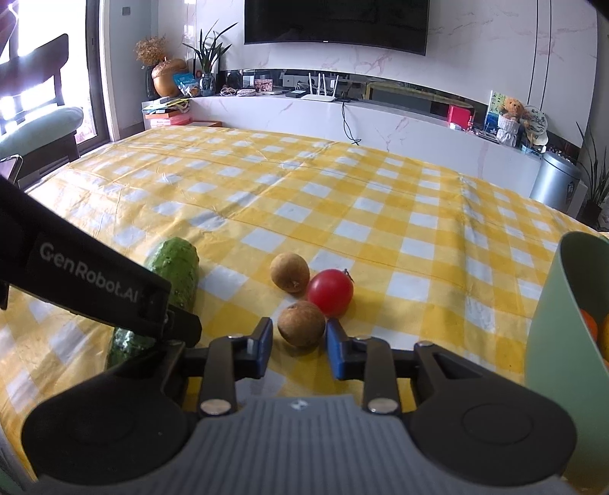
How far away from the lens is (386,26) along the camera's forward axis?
1.185 meters

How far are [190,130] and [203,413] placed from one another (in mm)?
625

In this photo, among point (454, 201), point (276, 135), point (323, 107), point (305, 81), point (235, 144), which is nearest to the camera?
point (454, 201)

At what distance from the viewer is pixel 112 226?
254mm

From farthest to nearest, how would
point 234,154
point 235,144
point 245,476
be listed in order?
point 235,144 > point 234,154 > point 245,476

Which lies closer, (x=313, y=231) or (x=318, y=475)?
(x=318, y=475)

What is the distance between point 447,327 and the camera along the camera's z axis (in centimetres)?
16.8

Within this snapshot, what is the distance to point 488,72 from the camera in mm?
1143

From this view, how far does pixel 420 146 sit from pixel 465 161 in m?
0.274

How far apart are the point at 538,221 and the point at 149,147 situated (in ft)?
2.242

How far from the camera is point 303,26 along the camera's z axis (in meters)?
1.361

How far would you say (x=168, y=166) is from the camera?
382mm

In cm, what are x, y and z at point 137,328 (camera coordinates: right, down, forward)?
(-4.9, 2.2, 7.4)

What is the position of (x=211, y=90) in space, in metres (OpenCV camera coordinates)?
(-0.678, -1.269, 1.841)

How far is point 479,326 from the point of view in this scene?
0.558 ft

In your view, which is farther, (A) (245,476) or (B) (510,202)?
(B) (510,202)

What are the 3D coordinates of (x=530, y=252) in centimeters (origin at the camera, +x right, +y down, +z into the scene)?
(26.2, -0.5, 24.6)

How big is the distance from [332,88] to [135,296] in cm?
188.6

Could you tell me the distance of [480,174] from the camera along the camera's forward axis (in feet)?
4.372

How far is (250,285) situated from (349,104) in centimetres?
158.8

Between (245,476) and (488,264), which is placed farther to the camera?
(488,264)

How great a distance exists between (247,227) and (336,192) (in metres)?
0.117

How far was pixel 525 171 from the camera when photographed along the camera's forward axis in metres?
1.179
